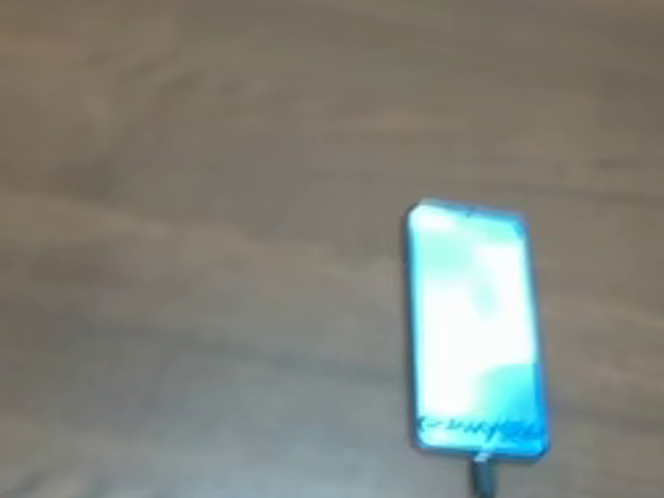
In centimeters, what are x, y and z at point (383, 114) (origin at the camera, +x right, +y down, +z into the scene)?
(3.3, -9.0, 58.6)

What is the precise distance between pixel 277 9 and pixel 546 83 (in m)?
0.202

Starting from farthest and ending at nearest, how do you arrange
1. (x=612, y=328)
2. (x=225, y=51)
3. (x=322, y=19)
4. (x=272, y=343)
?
(x=322, y=19) → (x=225, y=51) → (x=612, y=328) → (x=272, y=343)

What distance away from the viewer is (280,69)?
23.04 inches

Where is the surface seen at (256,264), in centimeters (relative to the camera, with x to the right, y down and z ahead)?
(-4.5, 0.9, 49.7)

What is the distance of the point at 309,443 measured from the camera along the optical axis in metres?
0.447

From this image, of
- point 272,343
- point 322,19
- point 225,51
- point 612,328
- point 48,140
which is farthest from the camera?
point 322,19

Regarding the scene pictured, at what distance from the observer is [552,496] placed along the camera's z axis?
1.535 feet

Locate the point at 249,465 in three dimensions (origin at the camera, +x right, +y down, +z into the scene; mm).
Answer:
(-43, 111, 432)

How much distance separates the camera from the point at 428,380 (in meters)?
0.479

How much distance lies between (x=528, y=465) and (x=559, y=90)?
29.3cm

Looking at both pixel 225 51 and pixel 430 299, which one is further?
pixel 225 51

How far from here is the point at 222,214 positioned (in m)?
0.511

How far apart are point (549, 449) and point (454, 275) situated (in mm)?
114

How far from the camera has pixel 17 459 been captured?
0.402 metres

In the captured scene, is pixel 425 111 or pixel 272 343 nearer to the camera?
pixel 272 343

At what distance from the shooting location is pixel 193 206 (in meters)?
0.508

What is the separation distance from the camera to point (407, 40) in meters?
0.632

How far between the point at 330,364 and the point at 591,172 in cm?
25.1

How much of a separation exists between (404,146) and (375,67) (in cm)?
7.0

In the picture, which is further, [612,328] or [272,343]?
[612,328]

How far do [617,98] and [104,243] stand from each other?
39.7cm

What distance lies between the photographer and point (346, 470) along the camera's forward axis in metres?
0.444
